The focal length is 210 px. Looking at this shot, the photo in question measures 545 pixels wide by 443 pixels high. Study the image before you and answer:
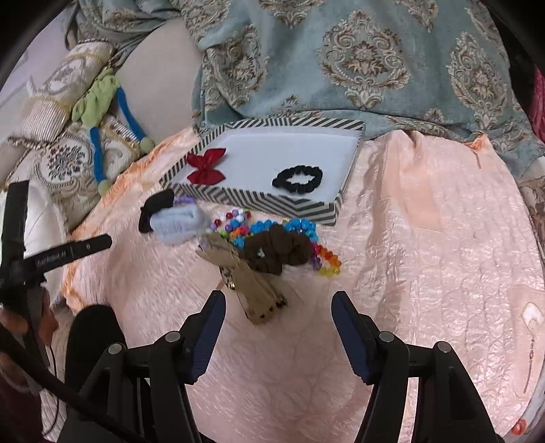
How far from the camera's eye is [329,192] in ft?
0.861

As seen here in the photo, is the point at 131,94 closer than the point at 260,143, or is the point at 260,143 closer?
the point at 260,143

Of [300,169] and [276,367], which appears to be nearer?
[276,367]

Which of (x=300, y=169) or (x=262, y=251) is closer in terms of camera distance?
(x=262, y=251)

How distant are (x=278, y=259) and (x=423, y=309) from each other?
5.66 inches

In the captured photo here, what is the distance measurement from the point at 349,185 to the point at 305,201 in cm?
9.2

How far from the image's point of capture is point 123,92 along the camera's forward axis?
553 mm

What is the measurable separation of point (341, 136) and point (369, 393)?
39.0cm

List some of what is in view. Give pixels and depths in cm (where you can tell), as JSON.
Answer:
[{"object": "pink quilted cloth", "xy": [425, 238], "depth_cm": 18.8}, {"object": "striped-rim white tray", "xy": [279, 202], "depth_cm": 23.7}, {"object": "red bow", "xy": [206, 167], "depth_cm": 35.5}, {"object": "tan leopard bow", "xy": [252, 290], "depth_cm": 17.0}, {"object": "pale blue clip", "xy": [177, 226], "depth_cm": 25.1}, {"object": "blue patterned curtain", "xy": [358, 61]}]

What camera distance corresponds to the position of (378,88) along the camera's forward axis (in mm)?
316

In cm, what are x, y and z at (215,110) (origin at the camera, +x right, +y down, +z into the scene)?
(-15.9, -35.4, 46.8)

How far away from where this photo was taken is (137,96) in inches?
22.06

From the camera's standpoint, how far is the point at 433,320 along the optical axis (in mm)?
135

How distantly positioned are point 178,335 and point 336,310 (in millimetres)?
77

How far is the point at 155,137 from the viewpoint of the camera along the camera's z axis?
708mm

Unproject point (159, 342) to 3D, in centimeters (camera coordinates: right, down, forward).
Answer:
(-4.5, 3.9, 6.6)

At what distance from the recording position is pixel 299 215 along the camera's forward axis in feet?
0.791

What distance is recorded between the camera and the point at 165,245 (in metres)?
0.278
